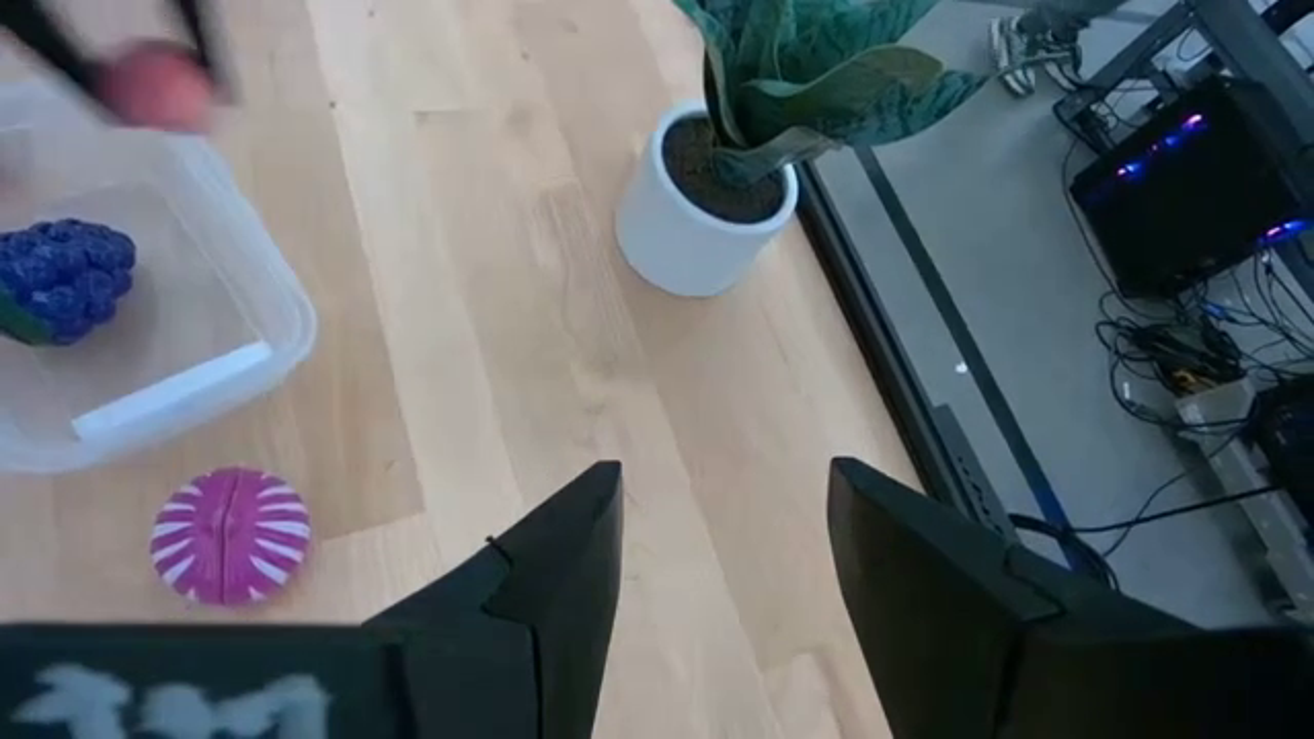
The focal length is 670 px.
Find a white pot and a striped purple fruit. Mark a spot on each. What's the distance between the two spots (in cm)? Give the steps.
White pot: at (690, 249), depth ≈ 38.6 cm
Striped purple fruit: at (230, 536), depth ≈ 25.6 cm
Difference in the image plane ≈ 22.9 cm
Depth difference = 38.6 − 25.6 = 13.0 cm
Straight-line distance = √(difference in the image plane² + depth difference²) = √(22.9² + 13.0²) = 26.3 cm
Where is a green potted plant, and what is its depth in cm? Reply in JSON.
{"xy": [814, 85], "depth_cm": 25.4}
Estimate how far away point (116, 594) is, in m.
0.27
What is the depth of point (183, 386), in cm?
29.7
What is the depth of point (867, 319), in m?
0.46
